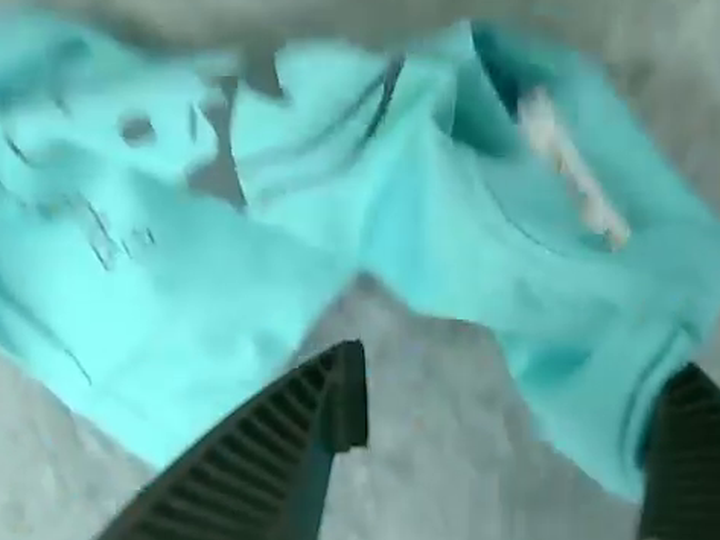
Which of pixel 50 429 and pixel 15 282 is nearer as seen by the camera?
pixel 15 282

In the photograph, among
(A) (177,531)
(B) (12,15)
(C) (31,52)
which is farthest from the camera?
(B) (12,15)

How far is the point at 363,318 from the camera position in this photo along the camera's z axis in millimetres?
265

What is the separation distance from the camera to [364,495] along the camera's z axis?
27.4 cm

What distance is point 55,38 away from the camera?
24.1 centimetres

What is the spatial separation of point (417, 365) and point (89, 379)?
4.67 inches

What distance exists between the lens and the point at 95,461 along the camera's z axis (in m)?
0.287

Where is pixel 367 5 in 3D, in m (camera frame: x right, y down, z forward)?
(0.003, -0.098, 0.253)

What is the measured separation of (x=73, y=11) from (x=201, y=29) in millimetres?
50

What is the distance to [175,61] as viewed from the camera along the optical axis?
247mm

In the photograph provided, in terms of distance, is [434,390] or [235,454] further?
[434,390]

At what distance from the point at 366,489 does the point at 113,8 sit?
209 mm

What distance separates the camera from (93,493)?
0.949ft

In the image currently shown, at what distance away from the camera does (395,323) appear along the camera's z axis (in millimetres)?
264

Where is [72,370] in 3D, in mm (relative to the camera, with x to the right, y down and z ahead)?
(-102, 35, 253)

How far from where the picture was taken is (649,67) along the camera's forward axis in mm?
240

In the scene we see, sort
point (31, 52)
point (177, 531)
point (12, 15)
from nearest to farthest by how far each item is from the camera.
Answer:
point (177, 531) → point (31, 52) → point (12, 15)

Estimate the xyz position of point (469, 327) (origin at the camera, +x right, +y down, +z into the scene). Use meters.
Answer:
(0.042, 0.022, 0.260)

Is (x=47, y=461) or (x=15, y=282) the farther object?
(x=47, y=461)

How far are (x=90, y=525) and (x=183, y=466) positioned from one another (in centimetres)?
22.3

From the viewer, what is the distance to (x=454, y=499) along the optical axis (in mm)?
269

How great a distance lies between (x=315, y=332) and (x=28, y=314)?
0.334 ft

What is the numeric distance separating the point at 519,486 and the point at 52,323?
0.182 m
